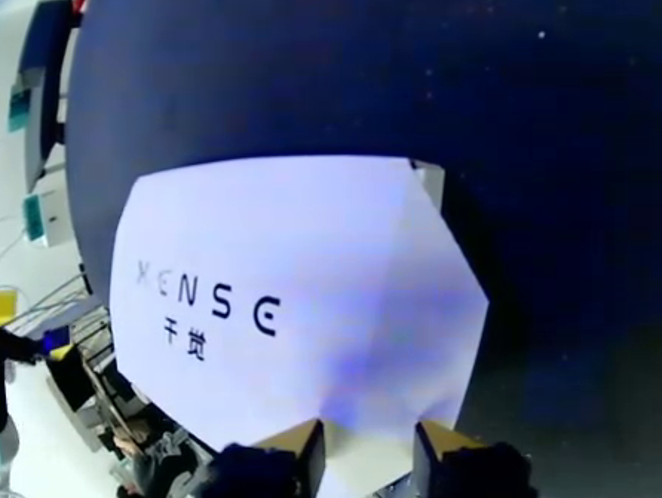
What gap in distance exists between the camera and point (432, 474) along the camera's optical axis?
68 mm

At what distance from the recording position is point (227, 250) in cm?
13.9

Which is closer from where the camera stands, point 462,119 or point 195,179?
point 462,119

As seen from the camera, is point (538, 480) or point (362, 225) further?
point (538, 480)

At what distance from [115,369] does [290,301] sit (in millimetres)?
2707

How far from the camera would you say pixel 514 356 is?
0.432 feet

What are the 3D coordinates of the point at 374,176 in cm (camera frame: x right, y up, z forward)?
(1.5, 2.7, 11.1)

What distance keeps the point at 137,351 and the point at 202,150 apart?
5.79 inches

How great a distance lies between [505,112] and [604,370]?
0.137 meters

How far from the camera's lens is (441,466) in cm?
6.4

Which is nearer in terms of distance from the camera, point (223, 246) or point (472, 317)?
point (472, 317)

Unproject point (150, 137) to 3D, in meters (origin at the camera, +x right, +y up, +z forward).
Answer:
(-0.169, 0.111, 0.244)

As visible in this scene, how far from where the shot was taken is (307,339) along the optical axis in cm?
10.7

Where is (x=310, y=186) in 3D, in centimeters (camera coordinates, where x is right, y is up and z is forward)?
(-0.8, 2.5, 12.3)

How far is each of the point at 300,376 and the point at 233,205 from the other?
0.278ft

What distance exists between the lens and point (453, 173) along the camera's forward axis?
0.129 m

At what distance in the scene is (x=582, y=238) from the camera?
4.06 inches

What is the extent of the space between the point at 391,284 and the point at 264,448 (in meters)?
0.064

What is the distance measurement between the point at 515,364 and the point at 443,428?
7.5 cm

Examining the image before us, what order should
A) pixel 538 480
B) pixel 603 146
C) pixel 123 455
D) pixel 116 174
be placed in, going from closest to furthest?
pixel 603 146
pixel 538 480
pixel 116 174
pixel 123 455

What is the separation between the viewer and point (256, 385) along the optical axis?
0.116m

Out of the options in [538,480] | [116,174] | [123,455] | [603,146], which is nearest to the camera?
[603,146]

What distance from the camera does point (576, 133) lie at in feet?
0.309
